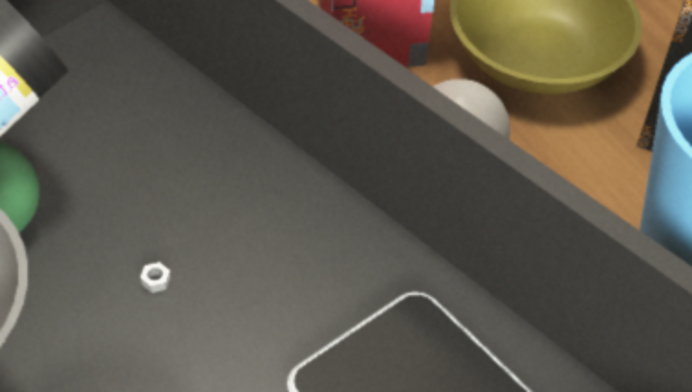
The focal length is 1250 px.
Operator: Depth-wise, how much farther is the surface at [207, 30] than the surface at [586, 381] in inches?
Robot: 2.8 in.
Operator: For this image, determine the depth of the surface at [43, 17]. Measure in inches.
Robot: 22.1 in.
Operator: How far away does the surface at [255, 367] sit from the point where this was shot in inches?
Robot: 18.1 in.
